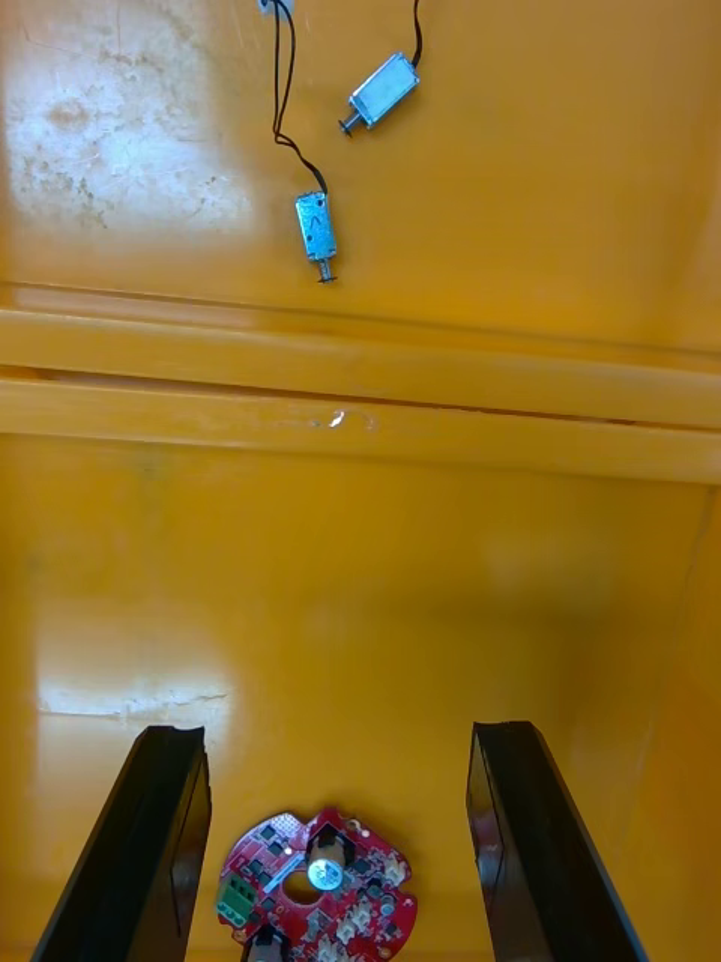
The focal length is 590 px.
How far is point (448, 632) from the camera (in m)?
0.247
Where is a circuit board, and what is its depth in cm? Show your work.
Pixel: (368, 913)
Opposite edges: (221, 885), (400, 885)
Apparent size = 400 − 221 = 179 px
Real size ≈ 8.1 cm
Depth = focal length × real size ÷ apparent size = 590 × 8.1 ÷ 179 = 26.7 cm
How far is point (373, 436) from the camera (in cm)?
16.0
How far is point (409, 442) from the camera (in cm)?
16.1
